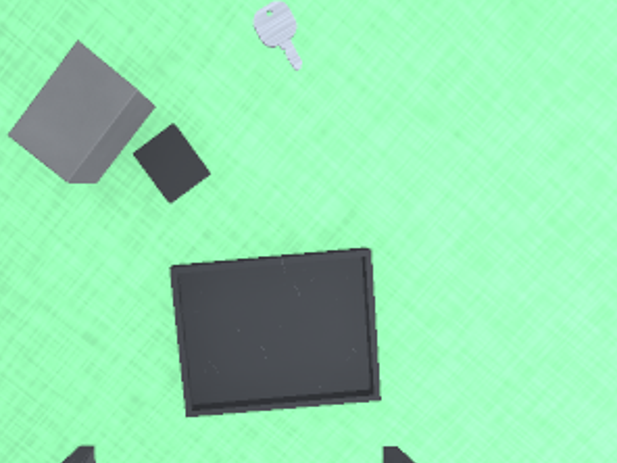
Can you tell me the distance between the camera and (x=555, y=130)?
37.3 centimetres

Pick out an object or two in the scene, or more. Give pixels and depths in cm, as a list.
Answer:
- key (278, 30): 33.8 cm
- tray (276, 332): 35.5 cm
- block (171, 163): 32.2 cm

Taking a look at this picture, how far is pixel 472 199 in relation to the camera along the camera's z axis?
1.212 ft

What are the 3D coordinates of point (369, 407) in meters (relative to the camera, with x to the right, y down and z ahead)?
(0.042, 0.130, 0.372)

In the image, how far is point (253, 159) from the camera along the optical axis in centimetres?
34.6

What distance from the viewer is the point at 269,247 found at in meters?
0.35

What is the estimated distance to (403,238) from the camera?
36.5cm

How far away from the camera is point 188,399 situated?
0.34 m

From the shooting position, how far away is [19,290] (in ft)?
1.08

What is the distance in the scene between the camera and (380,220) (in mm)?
362
